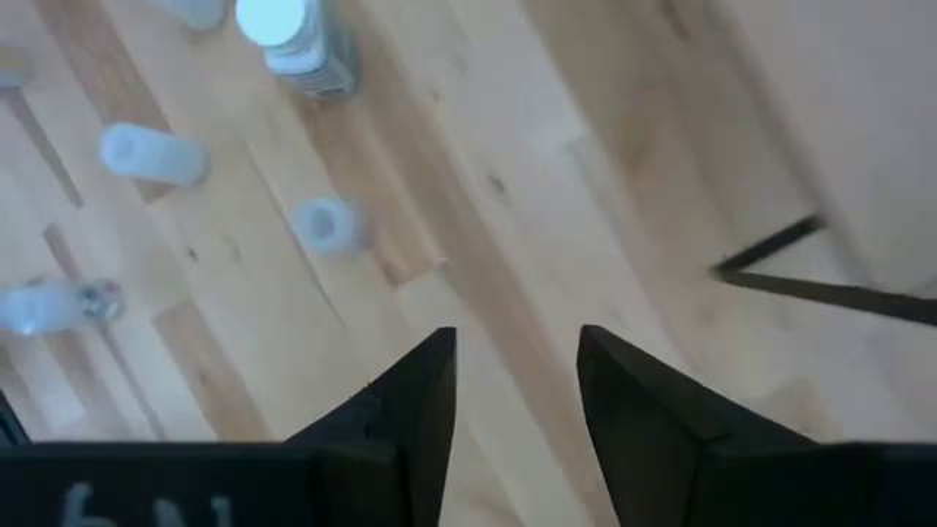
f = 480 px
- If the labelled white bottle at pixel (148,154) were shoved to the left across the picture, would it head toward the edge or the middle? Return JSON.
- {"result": "the edge"}
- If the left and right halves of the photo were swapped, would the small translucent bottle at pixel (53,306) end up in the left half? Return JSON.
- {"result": "no"}
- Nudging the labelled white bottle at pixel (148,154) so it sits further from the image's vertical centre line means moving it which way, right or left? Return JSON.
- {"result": "left"}
